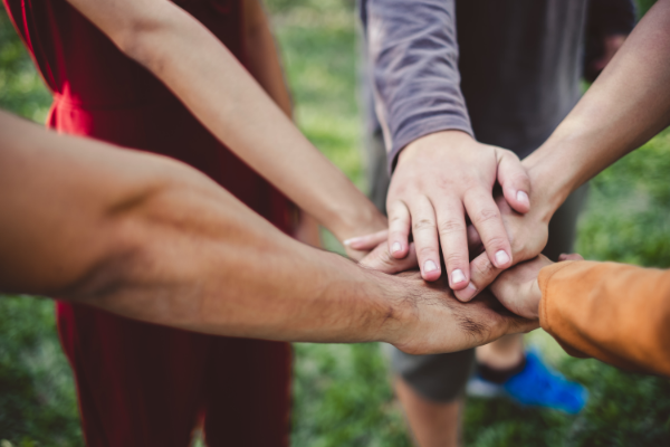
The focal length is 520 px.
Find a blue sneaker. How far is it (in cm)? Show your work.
Position in the image: (535, 388)
Endpoints: (470, 380), (587, 393)
Size in pixels = √((587 - 470)² + (393 - 380)²) = 118 px
True size ≈ 24.0 cm
Distance = focal length × true size / size in pixels = 520 × 24.0 / 118 = 105.8 cm
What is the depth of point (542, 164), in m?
0.654
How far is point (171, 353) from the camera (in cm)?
65.4
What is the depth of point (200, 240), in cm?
39.6
